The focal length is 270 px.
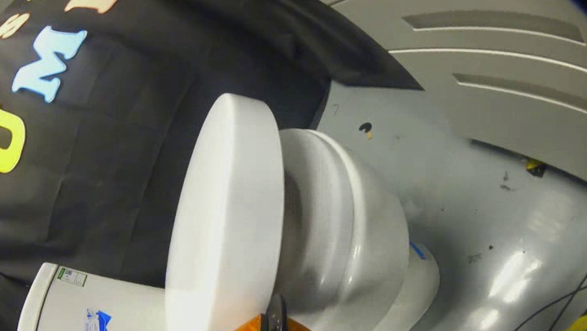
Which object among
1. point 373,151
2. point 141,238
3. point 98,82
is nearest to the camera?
point 373,151

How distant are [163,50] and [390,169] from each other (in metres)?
0.917

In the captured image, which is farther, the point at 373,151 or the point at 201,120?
the point at 201,120

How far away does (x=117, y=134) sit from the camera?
0.847 m

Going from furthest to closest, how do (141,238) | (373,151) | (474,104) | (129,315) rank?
(141,238) → (373,151) → (129,315) → (474,104)

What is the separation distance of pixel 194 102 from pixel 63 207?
0.740 m

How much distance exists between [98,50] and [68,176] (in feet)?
1.941

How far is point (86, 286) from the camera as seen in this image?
0.354 meters

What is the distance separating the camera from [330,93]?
0.977 meters

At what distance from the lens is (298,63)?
103.0 cm

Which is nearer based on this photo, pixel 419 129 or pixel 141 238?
pixel 419 129

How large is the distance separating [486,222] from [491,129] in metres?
0.200

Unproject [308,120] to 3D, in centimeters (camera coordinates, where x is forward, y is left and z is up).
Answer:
(111.0, -6.6, 22.0)

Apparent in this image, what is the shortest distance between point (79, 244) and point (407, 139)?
1.287 m

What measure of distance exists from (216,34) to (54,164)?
874mm

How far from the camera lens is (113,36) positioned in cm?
75.5

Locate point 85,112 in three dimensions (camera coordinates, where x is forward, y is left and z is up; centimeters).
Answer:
(78.2, 78.0, 27.5)

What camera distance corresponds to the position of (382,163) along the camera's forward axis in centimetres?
62.1

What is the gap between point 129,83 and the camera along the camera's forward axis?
2.717 feet

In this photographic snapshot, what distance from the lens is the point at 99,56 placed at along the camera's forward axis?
75.6 centimetres

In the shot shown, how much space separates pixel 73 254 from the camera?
2.678 feet

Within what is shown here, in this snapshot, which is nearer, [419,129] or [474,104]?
[474,104]

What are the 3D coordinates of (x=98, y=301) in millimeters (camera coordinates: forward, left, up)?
(340, 371, -277)
